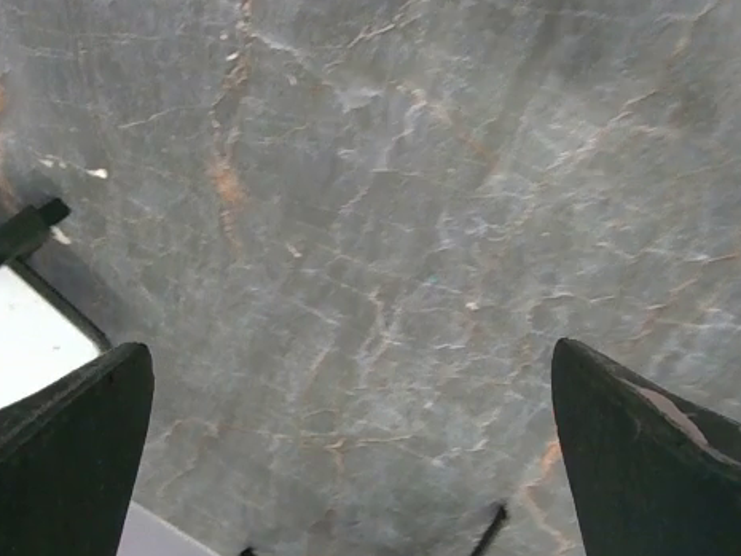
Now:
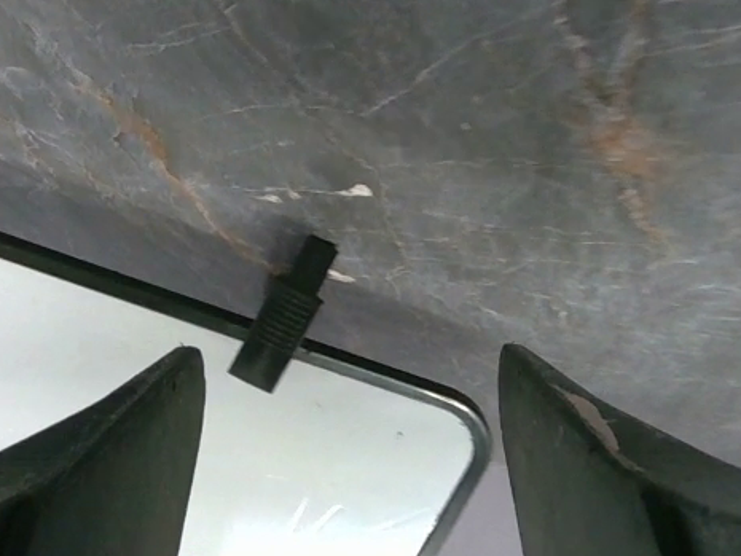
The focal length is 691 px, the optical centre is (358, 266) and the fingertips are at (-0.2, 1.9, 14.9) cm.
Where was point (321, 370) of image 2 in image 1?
[23, 283]
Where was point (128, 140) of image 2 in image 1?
out of view
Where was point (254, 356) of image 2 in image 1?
out of view
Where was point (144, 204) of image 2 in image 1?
out of view
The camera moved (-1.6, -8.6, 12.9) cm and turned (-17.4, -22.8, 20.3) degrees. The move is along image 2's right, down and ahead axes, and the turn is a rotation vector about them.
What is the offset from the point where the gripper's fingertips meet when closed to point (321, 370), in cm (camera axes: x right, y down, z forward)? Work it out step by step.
Match in image 1: (23, 283)
Lens distortion: small
Corrected for the turn = (23, 283) rotated by (17.4, 22.8, -20.3) degrees = (303, 140)
Parallax in y = 140 - 370 = -230 px
Pixels from centre = 140 - 266 = -126 px
Depth = (focal length * move down - pixels from centre * move ahead) / parallax = (691 * (-8.6) - (-126) * 12.9) / (-230) = (-5942.6 - (-1625.4)) / (-230) = -4317.2 / (-230) = 18.8 cm
Right of the camera = (x - centre x) * depth / focal length = (321 - 358) * 18.8 / 691 = -1.0 cm
Down from the camera = (y - centre y) * depth / focal length = (370 - 266) * 18.8 / 691 = 2.8 cm
Offset = (right, down, depth) - fingertips = (-1.0, 2.8, 18.8) - (-0.2, 1.9, 14.9) = (-0.8, 0.9, 3.9) cm
Would closing now pinch that exact spot? no
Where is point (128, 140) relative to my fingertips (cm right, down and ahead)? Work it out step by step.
Match in image 1: out of view, so can't triangulate
Depth ≈ 15.7 cm
Right of the camera = (x - centre x) * depth / focal length = (128 - 358) * 15.7 / 691 = -5.2 cm
Down from the camera = (y - centre y) * depth / focal length = (140 - 266) * 15.7 / 691 = -2.9 cm
Offset = (right, down, depth) - fingertips = (-5.2, -2.9, 15.7) - (-0.2, 1.9, 14.9) = (-5.0, -4.8, 0.8) cm
Would closing now pinch that exact spot? no
